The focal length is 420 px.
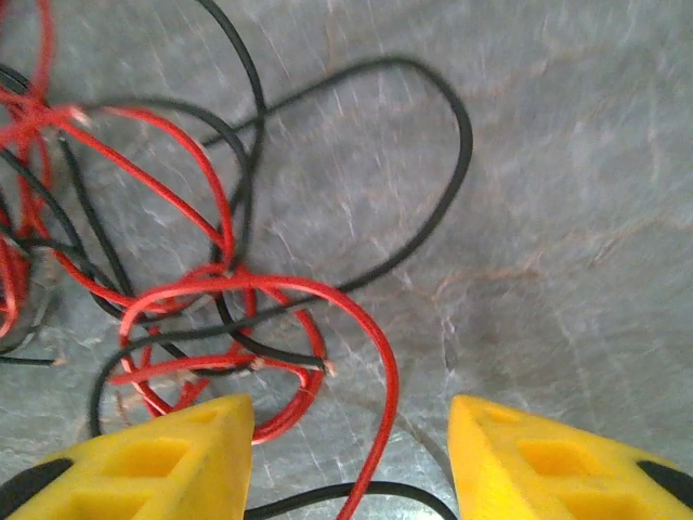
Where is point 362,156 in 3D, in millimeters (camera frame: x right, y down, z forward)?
(4, -32, 137)

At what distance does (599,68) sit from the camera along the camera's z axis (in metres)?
0.116

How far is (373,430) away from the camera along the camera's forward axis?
13.4 centimetres

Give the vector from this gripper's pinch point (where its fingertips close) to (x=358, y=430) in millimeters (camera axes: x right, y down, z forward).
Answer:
(2, 21, 42)

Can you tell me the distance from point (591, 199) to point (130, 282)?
163 millimetres

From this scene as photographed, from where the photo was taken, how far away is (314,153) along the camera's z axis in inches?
5.59

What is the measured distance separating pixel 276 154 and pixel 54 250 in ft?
0.330

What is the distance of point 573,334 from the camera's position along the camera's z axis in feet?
0.383

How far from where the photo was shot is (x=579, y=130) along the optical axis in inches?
4.61

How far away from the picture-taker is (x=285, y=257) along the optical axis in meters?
0.145

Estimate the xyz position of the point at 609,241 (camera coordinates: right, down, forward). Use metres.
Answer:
(0.070, -0.004, 0.114)

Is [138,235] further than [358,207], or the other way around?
[138,235]

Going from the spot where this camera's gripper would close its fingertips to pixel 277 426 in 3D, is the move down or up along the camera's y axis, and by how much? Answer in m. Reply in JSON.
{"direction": "down", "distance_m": 0.021}

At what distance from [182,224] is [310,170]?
5.5cm

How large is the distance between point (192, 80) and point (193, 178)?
0.037m

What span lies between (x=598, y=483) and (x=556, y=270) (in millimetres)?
70

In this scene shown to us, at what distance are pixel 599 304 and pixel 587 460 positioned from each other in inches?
2.38

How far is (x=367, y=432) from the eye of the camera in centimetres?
13.5

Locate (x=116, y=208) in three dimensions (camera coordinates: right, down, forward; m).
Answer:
(-0.094, -0.019, 0.169)

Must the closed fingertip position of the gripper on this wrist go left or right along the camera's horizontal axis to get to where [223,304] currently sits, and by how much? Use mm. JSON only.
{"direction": "left", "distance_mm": 46}

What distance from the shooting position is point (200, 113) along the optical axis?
0.145 m

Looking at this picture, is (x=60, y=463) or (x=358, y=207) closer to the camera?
(x=60, y=463)

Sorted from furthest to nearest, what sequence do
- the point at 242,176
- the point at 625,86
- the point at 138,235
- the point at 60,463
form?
the point at 138,235, the point at 242,176, the point at 625,86, the point at 60,463

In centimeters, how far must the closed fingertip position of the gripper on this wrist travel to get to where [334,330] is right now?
4.7

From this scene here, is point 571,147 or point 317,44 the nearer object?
point 571,147

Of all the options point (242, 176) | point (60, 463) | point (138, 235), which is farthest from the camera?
point (138, 235)

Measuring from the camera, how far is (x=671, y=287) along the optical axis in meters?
0.110
